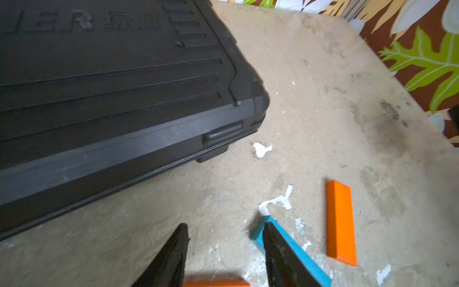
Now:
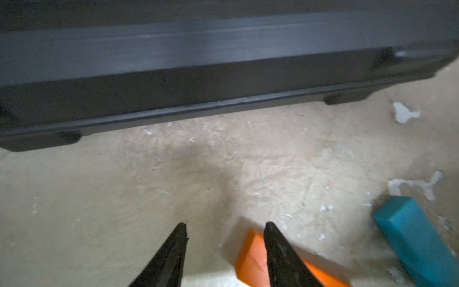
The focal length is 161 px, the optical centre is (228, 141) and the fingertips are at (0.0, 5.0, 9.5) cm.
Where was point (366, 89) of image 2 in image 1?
[218, 148]
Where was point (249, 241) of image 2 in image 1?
out of view
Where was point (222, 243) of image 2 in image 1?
out of view
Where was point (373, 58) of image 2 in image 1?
[199, 140]
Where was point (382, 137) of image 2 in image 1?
[249, 172]
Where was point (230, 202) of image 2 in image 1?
[119, 284]
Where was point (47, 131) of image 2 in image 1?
out of view
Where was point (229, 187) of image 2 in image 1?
[117, 268]
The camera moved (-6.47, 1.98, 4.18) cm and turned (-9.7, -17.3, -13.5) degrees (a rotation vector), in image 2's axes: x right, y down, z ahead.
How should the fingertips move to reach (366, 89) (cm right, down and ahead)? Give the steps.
Same point in image 1: (218, 148)
Lens distortion: small
Without the rotation = (218, 148) rotated by (9.7, 17.3, 13.5) degrees = (269, 124)
Disparity in x = 269 - 366 = -97 px
Pixels from centre = 269 - 228 = 41 px
Depth = (focal length * move right - pixels from centre * move ahead) / disparity = (161 * (-6.47) - 41 * 4.18) / (-97) = (-1041.67 - 171.38) / (-97) = -1213.05 / (-97) = 12.5 cm
Right of the camera: about 10.7 cm
Down from the camera: about -3.8 cm
Offset = (right, down, depth) - fingertips = (10.7, -3.8, 12.5) - (0.0, 5.0, 9.5) = (10.7, -8.8, 3.0) cm
If I closed now, would that point be between the fingertips? no
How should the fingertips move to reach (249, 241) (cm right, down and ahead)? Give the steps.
Same point in image 1: out of view, so can't triangulate
Depth by eye: about 11.5 cm
Right of the camera: about 1.5 cm
Down from the camera: about 6.7 cm
Offset = (right, down, depth) - fingertips = (1.5, 6.7, 11.5) - (0.0, 5.0, 9.5) = (1.5, 1.7, 2.0) cm
If I closed now, would that point be between the fingertips? no
